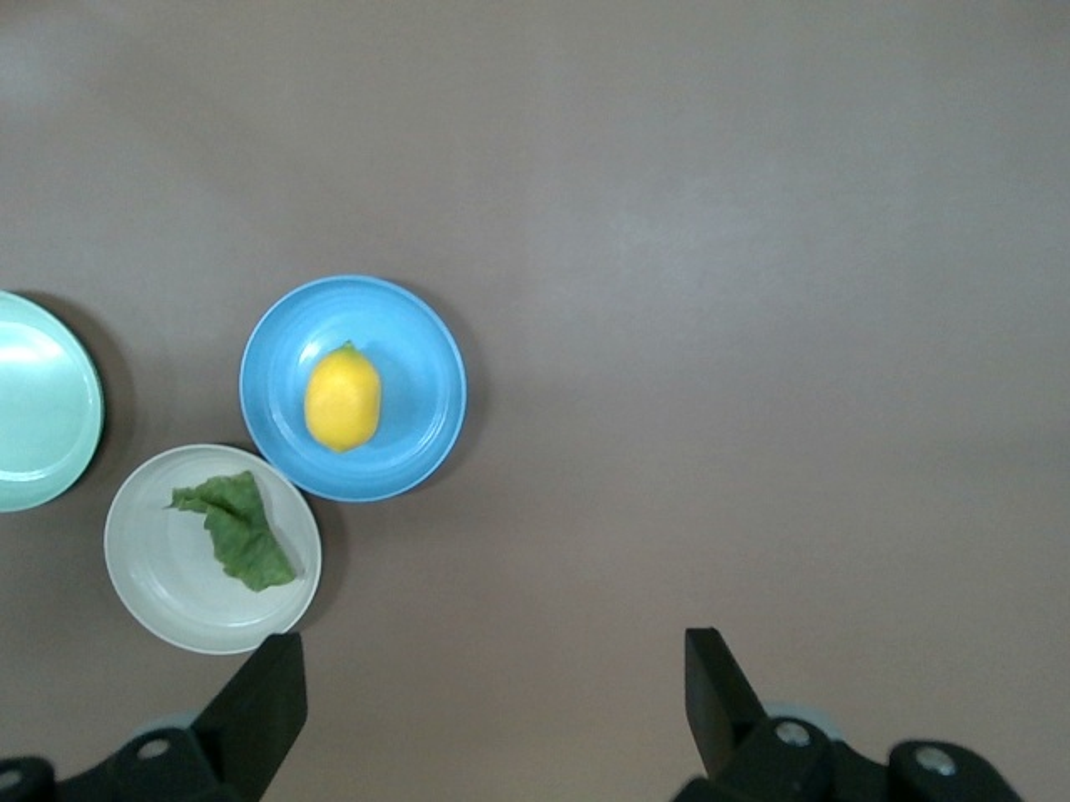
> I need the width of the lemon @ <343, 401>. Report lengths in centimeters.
about 6.0cm
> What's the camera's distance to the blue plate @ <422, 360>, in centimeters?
about 57.2cm
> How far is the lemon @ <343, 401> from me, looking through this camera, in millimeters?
about 521mm
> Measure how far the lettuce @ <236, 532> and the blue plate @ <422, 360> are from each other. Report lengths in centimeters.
about 22.7cm
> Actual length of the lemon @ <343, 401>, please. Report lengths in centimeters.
about 8.8cm
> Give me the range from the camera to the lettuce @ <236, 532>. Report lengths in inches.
about 22.6in
